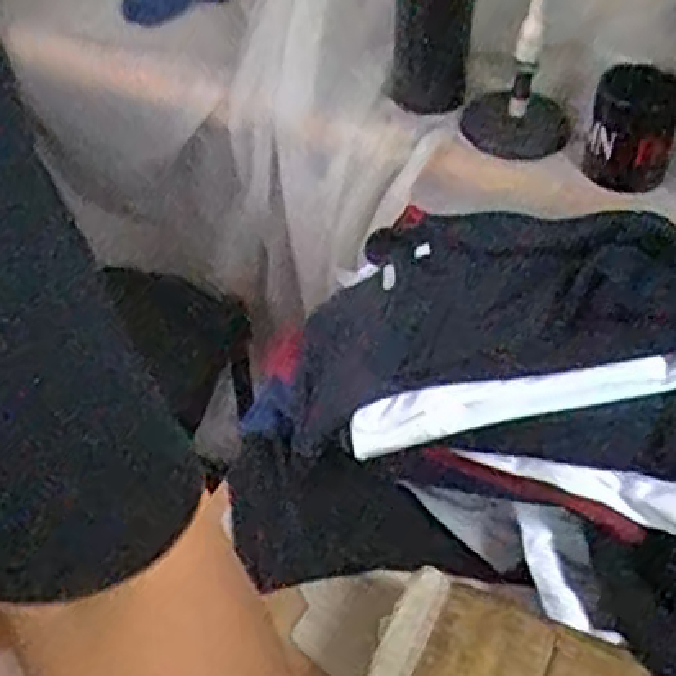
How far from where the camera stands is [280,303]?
1.262 metres

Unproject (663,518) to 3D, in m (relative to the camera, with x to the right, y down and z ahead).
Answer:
(0.210, 0.116, 0.657)

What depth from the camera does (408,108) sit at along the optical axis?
108.4 cm

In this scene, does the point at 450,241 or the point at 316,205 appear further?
the point at 316,205

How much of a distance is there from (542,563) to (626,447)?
0.441 feet

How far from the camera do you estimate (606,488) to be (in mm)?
672

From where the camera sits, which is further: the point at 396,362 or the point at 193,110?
the point at 193,110

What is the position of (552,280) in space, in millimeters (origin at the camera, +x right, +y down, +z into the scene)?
(159, -42, 745)

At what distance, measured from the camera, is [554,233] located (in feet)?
2.552

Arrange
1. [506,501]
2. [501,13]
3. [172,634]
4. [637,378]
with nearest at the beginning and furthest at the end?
[172,634]
[637,378]
[506,501]
[501,13]

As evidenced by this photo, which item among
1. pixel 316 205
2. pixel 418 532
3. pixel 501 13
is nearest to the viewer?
pixel 418 532

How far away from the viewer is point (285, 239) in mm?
1206

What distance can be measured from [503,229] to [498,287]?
6.9 centimetres

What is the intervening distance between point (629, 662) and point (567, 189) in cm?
51.0

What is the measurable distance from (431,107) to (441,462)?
17.97 inches

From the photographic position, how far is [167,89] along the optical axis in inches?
48.20

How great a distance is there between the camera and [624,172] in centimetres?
103.9

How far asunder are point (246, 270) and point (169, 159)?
170 millimetres

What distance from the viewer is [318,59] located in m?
1.090

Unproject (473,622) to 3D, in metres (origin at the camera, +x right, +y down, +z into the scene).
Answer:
(0.091, 0.191, 0.686)

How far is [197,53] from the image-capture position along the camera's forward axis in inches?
47.35

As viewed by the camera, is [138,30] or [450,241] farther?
[138,30]

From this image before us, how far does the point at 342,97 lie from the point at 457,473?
47.9cm
